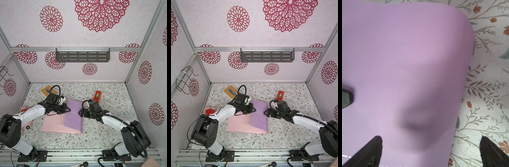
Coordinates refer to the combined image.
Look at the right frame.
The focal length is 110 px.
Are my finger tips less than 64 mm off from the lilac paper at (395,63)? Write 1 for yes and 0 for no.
0
